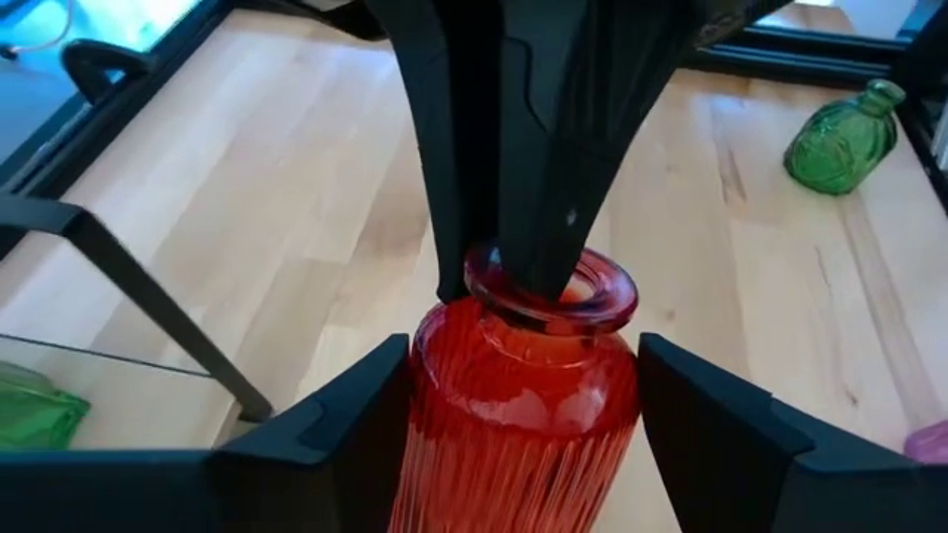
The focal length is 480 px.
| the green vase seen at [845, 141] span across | 6 centimetres |
